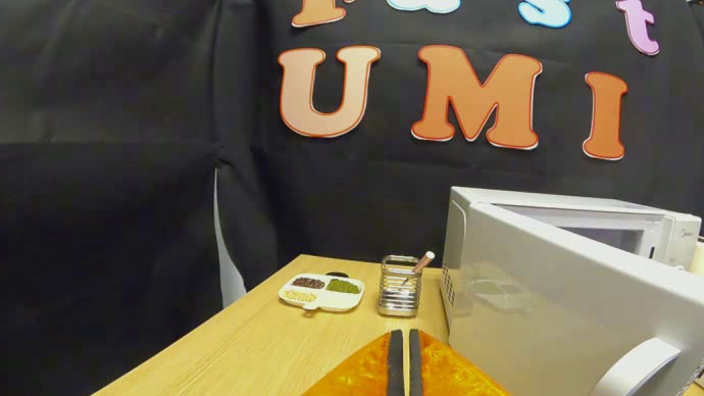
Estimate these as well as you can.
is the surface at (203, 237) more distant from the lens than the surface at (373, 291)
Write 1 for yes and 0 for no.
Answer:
1
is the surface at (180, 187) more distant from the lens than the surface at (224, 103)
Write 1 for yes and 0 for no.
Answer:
0
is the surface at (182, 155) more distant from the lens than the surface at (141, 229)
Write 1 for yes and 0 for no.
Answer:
1
